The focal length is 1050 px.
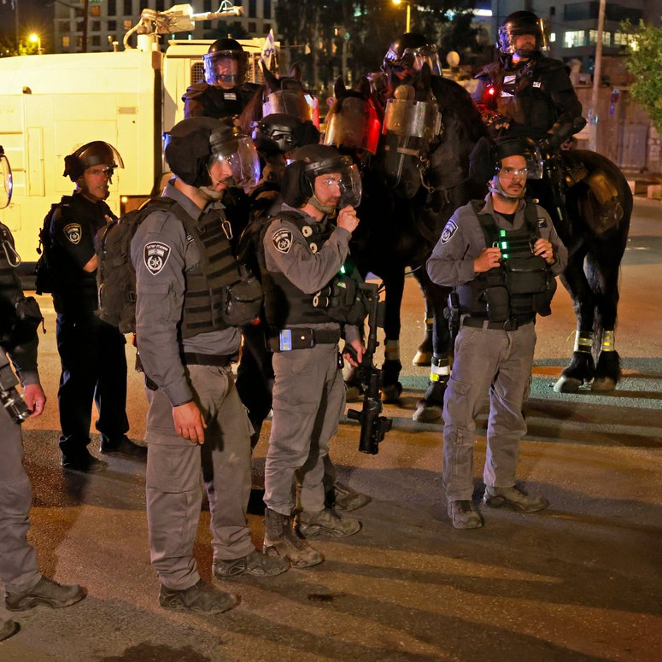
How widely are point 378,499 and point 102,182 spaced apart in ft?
8.33

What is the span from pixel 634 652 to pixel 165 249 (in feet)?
8.23

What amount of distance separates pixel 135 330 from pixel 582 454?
3720mm

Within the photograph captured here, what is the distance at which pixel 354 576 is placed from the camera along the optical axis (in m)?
5.04

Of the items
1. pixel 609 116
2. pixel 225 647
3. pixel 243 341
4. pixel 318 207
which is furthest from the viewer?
pixel 609 116

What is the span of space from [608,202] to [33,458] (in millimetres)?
4930

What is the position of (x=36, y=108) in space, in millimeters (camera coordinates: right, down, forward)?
(-3678, -2782, 12963)

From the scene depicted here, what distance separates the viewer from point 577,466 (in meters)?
6.74

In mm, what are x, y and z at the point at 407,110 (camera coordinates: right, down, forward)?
(537, -1558, 7383)

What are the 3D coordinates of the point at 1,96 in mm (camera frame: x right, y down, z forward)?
(-4101, -2921, 12904)

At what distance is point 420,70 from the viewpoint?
7496 mm

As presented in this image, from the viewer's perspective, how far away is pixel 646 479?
6493mm

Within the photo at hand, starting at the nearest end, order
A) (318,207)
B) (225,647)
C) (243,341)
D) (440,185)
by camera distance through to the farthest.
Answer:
(225,647) < (318,207) < (243,341) < (440,185)

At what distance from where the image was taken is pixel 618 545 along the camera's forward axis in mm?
5448

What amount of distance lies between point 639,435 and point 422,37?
3.36 meters

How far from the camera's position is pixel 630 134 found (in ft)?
182

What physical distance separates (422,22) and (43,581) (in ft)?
155

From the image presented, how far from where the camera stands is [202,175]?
442 centimetres

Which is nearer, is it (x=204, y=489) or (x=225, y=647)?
(x=225, y=647)

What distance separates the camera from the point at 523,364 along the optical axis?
5711 millimetres

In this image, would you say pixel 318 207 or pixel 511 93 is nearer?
pixel 318 207

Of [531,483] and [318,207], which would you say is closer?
[318,207]

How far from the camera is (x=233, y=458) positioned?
4.77 meters
